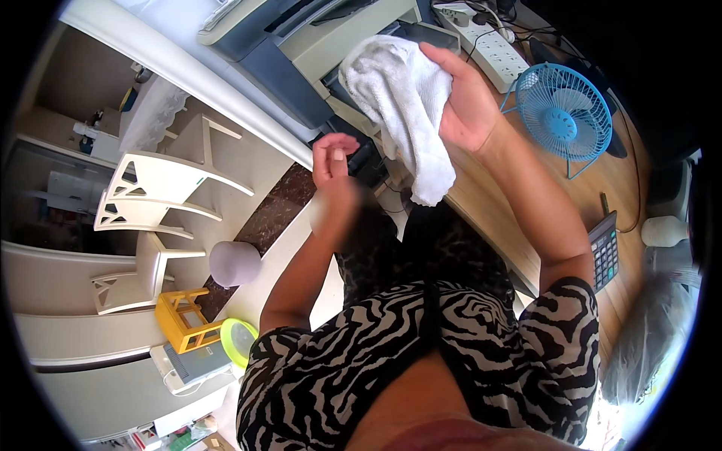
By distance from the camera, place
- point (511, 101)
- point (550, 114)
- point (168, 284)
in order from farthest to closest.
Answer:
point (168, 284), point (511, 101), point (550, 114)

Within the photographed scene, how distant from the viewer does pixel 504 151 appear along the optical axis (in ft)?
0.665

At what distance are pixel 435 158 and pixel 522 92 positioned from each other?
0.742 ft

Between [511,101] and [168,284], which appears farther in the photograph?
[168,284]

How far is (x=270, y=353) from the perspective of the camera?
0.246 m

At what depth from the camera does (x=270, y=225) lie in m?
1.361

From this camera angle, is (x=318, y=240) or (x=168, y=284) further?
(x=168, y=284)

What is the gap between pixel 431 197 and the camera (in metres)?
0.289

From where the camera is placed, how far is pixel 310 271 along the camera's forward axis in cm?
38.1

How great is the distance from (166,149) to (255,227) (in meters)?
0.957

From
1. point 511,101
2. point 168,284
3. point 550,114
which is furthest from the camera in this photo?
point 168,284

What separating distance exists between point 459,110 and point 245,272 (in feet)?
4.254

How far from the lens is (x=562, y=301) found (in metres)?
0.169

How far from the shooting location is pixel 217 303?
1.440 metres

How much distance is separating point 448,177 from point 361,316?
21.4 cm

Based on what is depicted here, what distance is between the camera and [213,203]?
1533 mm

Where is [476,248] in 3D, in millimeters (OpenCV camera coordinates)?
(301, 74, 508)

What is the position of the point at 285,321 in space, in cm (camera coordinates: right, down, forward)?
(-12.5, 18.8, 38.0)

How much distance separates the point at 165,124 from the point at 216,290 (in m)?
1.327

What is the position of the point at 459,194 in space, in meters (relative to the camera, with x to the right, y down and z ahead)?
(0.178, -0.039, 0.362)

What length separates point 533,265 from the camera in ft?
1.015

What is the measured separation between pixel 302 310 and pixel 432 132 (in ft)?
1.168
